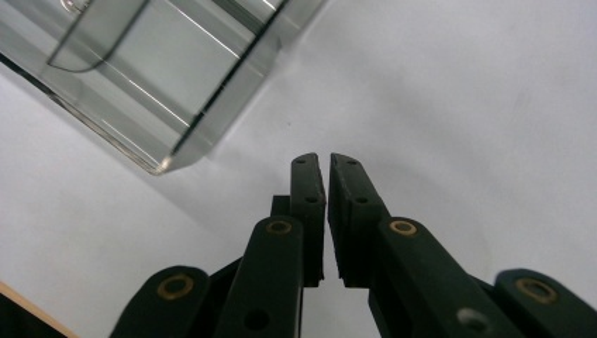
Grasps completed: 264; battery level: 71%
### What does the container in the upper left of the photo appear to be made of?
Clear plastic or glass

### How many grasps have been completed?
A total of 264 grasps have been completed.

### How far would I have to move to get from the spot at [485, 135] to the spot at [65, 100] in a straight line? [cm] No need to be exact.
The distance is about 19 cm.

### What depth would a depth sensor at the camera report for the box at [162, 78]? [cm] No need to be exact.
Roughly 14 cm.

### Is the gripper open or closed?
Almost fully closed

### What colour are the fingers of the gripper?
The fingers of the gripper are black.

